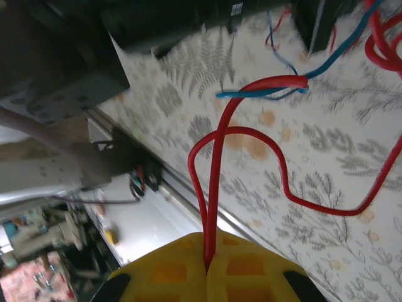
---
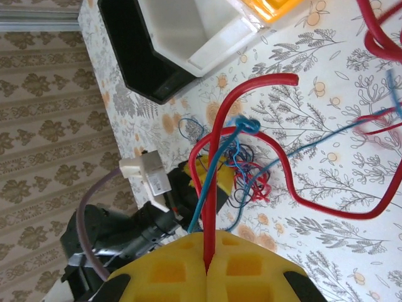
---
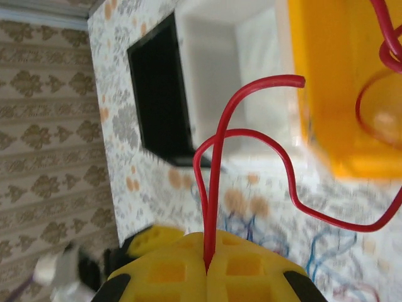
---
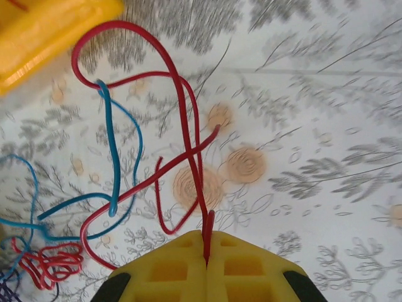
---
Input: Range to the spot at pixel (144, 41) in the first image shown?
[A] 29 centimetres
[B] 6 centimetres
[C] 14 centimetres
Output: C
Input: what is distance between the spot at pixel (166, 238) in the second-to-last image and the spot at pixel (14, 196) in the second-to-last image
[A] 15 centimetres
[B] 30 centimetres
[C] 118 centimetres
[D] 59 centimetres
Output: D
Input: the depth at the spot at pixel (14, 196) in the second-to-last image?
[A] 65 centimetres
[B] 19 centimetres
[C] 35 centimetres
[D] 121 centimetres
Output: A
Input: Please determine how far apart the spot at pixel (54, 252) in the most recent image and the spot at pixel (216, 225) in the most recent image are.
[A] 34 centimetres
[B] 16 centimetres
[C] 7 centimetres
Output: B
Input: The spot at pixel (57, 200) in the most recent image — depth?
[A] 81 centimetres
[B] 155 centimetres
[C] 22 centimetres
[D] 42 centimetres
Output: C
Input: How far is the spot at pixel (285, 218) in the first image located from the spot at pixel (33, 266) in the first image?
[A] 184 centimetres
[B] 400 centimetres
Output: B
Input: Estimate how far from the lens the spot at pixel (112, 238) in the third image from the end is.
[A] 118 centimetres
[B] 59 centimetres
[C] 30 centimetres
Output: C
